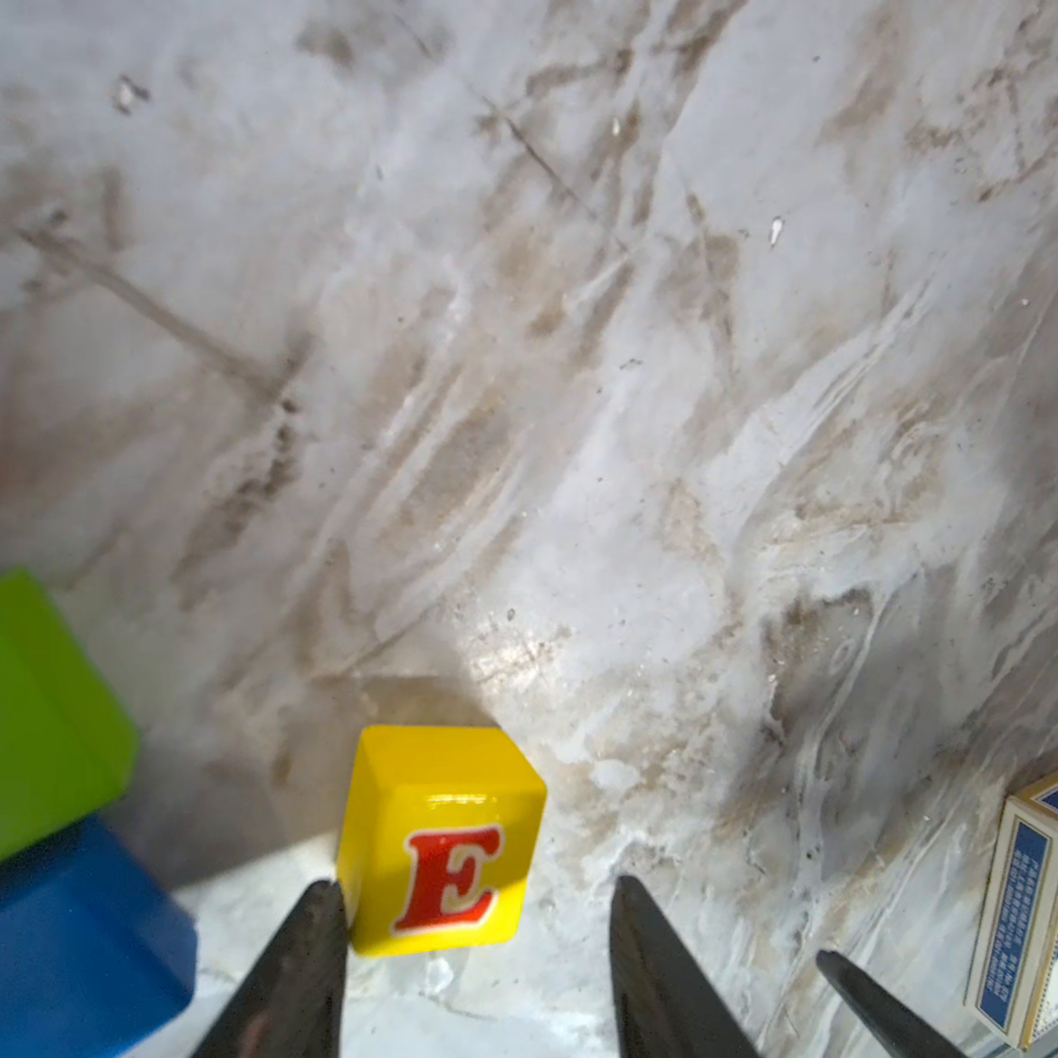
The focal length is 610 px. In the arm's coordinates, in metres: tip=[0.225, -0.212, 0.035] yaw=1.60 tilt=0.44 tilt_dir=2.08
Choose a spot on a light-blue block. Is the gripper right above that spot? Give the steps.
Light-blue block: pixel (35, 967)
Spot straight below the gripper: (473, 894)
Gap right in the picture ≈ -0.060 m
Gap up in the picture ≈ 0.005 m (as if seen from straight overhead; perspective puts the point's pixel below the landing spot)
Picture right, in the arm's axes = (cos(yaw), sin(yaw)) = (cos(1.60), sin(1.60)) = (-0.029, 1.000)
Picture up, in the arm's axes = (-sin(yaw), cos(yaw)) = (-1.000, -0.029)
Move = gap right × picture right + gap up × picture up = -0.060 × (-0.029, 1.000) + 0.005 × (-1.000, -0.029) = (-0.003, -0.060) m
New position = tip + move = (0.225, -0.212) + (-0.003, -0.060) = (0.222, -0.272) m
Distance to move = √((-0.003)² + (-0.060)²) = 0.060 m
Lined up (within 0.02 m)? 0.060 ≥ 0.02, so no
